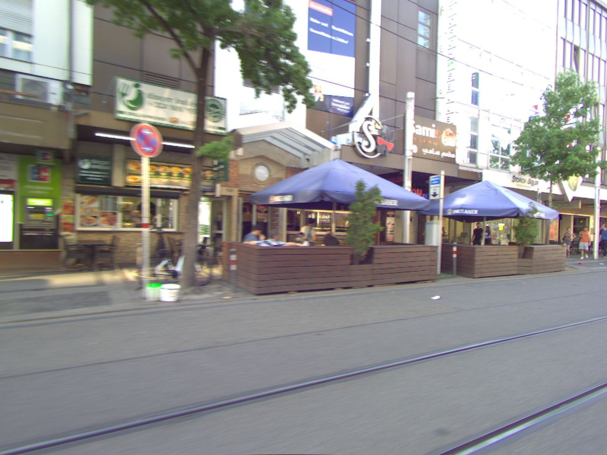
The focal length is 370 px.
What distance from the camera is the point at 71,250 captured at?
961 cm

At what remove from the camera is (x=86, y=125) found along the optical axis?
9013 millimetres

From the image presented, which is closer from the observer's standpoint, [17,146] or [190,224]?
[190,224]

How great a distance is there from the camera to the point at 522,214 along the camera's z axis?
43.4ft

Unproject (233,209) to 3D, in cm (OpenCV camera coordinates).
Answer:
(-244, -59, 1296)

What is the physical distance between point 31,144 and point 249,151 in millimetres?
6428

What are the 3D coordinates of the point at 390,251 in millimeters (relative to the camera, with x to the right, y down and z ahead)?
(2280, 605, 9897)

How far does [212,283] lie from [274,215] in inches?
225

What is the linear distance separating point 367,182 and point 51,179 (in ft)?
28.8

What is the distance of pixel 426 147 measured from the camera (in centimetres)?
1476

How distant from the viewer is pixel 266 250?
8.00 metres

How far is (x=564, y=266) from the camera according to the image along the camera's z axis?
49.8 feet

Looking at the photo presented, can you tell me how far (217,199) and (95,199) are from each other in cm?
426

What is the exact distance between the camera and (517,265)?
13.5 m

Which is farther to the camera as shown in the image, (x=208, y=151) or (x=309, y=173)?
(x=309, y=173)

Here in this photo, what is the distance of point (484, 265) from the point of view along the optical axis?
12.3 metres

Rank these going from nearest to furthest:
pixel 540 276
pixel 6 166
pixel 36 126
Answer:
pixel 36 126 < pixel 6 166 < pixel 540 276

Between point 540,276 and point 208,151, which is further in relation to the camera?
point 540,276

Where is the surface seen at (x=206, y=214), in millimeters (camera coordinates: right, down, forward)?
(-3357, -424, 12763)

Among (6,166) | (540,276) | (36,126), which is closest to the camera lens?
(36,126)

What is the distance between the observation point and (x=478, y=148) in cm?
2082

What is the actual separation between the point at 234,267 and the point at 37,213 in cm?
620

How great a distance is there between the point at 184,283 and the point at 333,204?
7479mm
